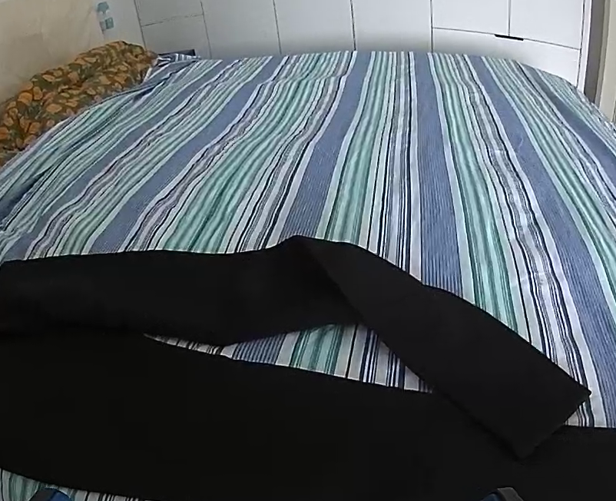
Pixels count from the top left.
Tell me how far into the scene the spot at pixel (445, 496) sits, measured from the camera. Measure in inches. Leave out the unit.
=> 12.7
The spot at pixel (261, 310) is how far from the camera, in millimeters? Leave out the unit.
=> 563
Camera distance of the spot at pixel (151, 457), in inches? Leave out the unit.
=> 14.9
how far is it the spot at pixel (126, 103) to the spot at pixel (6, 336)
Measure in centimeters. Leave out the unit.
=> 97.1
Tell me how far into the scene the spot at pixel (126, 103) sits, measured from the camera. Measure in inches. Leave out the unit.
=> 52.6
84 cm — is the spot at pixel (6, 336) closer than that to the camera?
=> Yes
